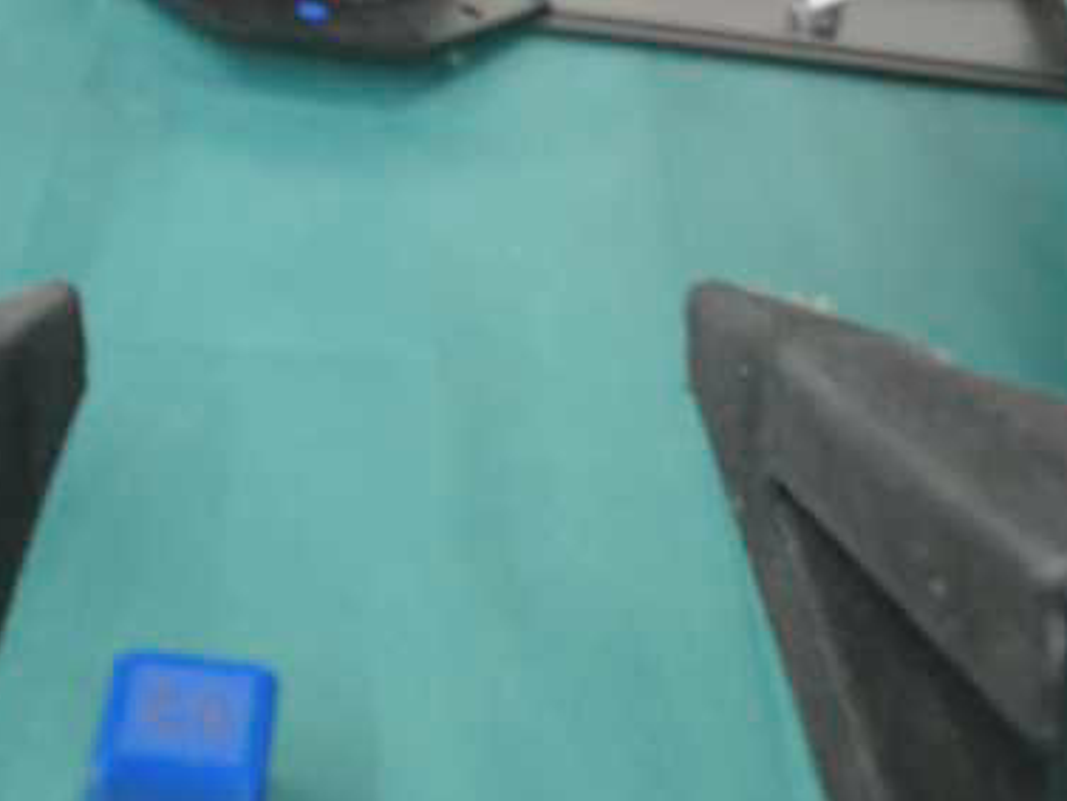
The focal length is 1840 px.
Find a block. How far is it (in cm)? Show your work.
Location: (182, 759)
Opposite edges: (97, 754), (266, 770)
Apparent size = √((266 - 97)² + (770 - 754)²) = 170 px
Actual size ≈ 3.8 cm
Depth = focal length × actual size / apparent size = 1840 × 3.8 / 170 = 41.1 cm
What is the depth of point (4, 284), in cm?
59.1
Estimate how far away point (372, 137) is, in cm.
69.6
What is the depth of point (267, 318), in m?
0.600
